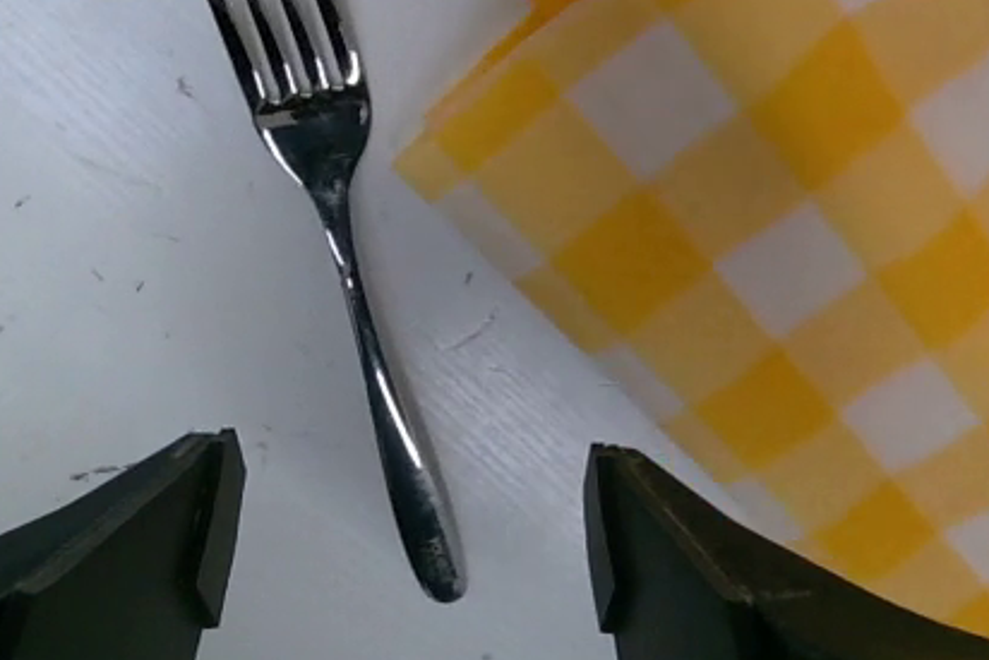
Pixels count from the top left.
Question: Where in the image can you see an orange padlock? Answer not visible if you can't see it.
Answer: not visible

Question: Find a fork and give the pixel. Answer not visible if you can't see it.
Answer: (330, 205)

